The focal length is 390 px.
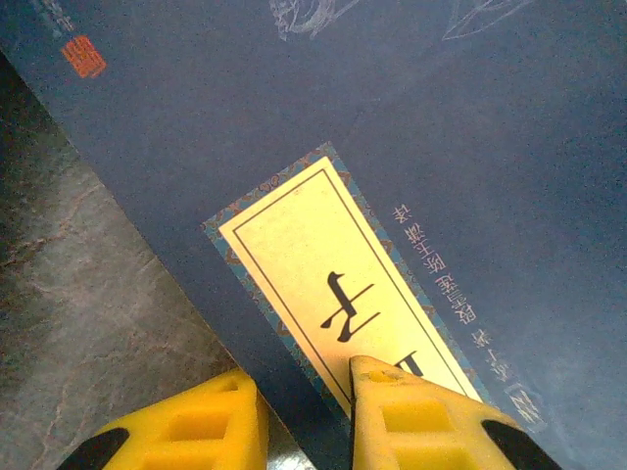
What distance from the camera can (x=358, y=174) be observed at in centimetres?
8.4

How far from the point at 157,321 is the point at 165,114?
0.05m

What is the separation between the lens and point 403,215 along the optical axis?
0.09m

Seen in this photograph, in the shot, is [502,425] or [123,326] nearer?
[502,425]

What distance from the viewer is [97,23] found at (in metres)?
0.07

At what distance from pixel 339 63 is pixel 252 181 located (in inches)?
1.25

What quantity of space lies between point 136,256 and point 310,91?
0.05m

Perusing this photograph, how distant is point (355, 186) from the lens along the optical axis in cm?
8.4

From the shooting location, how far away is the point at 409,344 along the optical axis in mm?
88

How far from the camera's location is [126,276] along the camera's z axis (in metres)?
0.09

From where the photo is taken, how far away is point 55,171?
82 mm

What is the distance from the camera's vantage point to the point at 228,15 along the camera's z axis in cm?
7.7

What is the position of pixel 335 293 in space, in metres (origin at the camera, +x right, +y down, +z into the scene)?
(0.006, 0.012, 0.084)

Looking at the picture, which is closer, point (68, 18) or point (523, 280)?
point (68, 18)

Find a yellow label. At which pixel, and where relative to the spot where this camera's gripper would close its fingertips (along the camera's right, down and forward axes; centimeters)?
[304,264], offset (-0.2, -2.9, -1.1)

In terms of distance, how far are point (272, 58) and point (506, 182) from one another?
0.200 feet

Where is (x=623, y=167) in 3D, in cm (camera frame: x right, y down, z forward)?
(7.9, -1.7, 9.6)

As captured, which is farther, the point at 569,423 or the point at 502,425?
the point at 569,423
